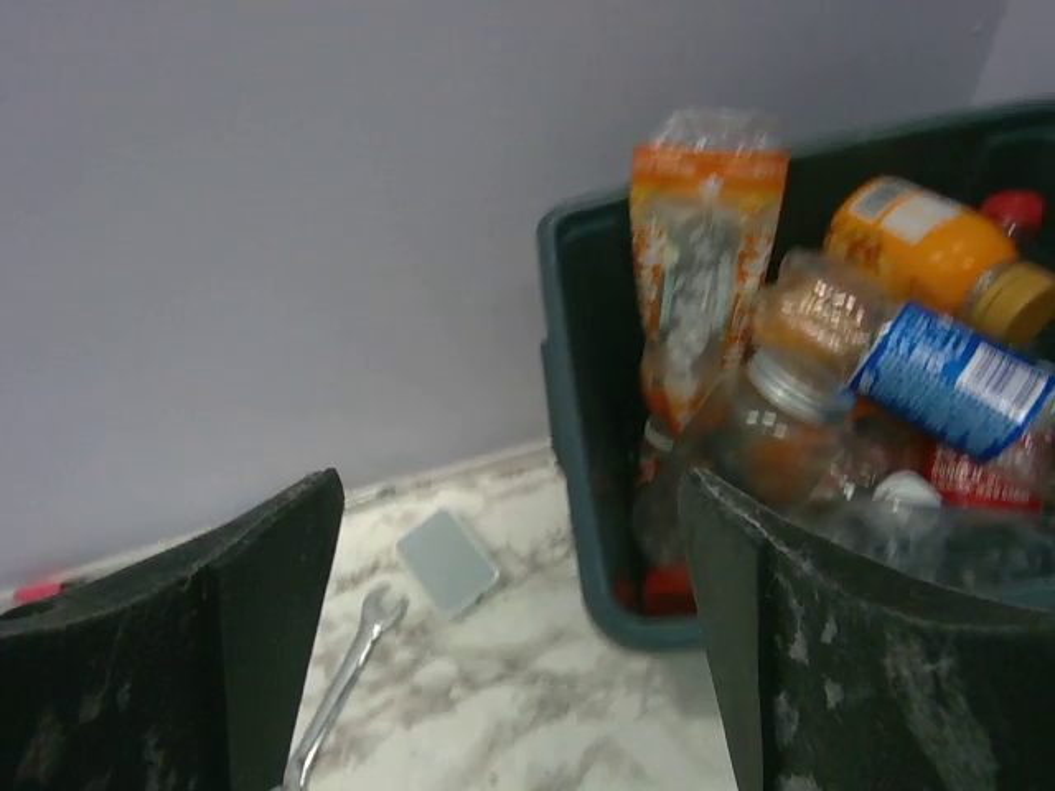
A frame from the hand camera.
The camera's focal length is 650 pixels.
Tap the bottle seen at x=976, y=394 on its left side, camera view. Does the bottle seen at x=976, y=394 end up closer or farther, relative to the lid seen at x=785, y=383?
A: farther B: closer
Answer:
A
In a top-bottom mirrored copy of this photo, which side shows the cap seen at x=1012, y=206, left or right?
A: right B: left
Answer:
A
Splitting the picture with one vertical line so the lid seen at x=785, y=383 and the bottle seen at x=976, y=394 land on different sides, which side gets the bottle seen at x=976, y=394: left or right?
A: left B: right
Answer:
B
